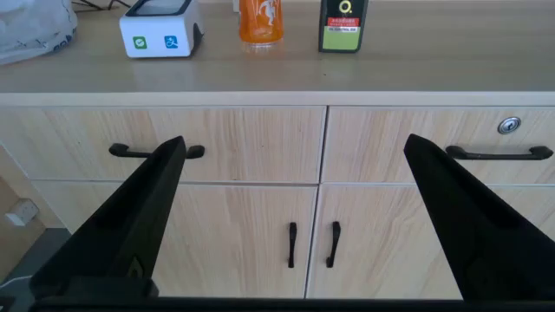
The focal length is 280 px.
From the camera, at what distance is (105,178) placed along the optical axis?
328 mm

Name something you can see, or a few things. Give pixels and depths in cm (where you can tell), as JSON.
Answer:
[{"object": "white barcode scanner", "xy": [159, 31], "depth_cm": 31.0}, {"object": "green label", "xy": [342, 25]}, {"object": "orange drink bottle", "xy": [259, 21]}]

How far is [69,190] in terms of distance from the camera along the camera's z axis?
1.121 ft

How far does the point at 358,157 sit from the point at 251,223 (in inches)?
6.82

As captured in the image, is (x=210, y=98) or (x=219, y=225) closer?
(x=210, y=98)

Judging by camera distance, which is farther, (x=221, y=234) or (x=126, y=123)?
(x=221, y=234)

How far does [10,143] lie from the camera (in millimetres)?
290

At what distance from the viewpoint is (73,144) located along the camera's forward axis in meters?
0.292

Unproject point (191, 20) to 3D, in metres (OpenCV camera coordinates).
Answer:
(-0.101, -0.160, 0.326)

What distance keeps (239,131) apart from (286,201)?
0.395 ft

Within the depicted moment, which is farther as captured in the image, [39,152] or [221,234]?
[221,234]

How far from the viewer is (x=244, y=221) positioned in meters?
0.384

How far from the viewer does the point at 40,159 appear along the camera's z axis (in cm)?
30.5

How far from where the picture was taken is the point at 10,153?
0.301m

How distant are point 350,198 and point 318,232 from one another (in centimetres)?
8.0

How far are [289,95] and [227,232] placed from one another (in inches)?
9.09

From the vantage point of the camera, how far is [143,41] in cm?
31.2

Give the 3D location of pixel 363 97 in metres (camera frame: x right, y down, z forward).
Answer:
(0.079, -0.056, 0.260)
